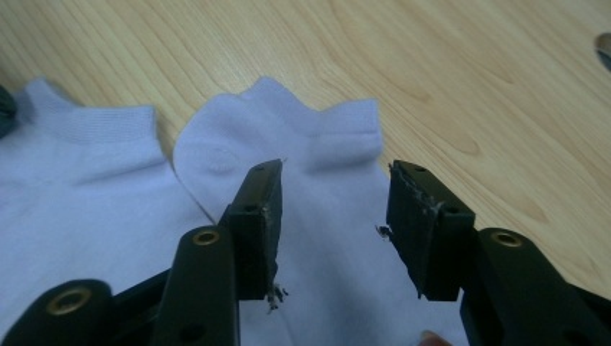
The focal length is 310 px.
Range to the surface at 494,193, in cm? 17.3 centimetres.
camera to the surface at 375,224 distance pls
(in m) 0.155 metres.
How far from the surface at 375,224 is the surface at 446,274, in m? 0.081 metres.
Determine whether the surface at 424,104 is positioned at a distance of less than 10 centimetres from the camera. Nope.
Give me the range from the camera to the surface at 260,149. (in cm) 15.8 centimetres.
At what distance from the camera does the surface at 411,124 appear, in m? 0.180 metres.
